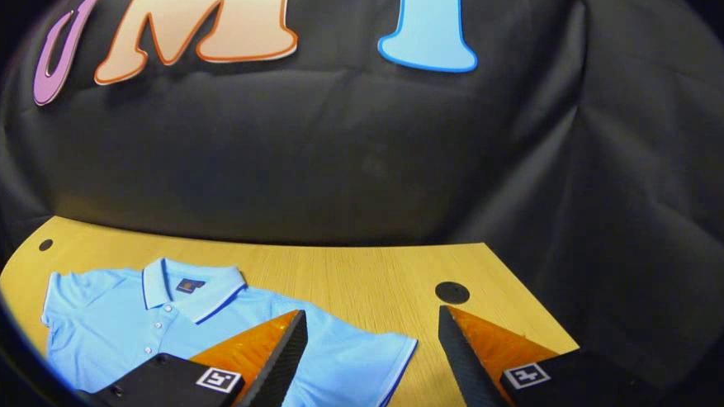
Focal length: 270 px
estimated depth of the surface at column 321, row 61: 31.7 centimeters
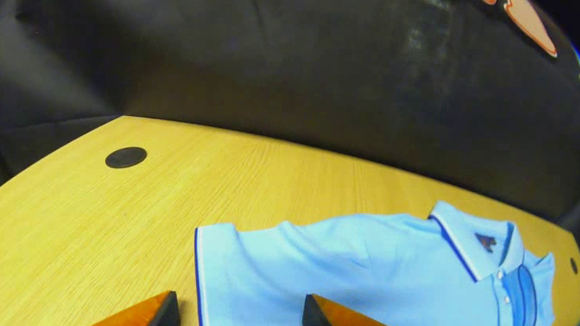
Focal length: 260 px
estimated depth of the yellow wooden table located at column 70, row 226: 14.4 centimeters
